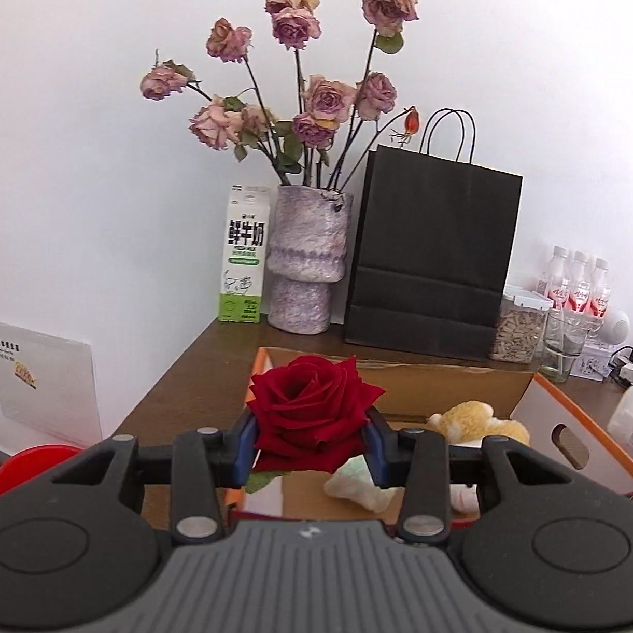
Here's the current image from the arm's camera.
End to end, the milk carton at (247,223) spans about 23.1 centimetres.
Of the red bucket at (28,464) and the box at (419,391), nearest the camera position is the box.
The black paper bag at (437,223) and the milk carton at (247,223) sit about 30.8 centimetres from each other.
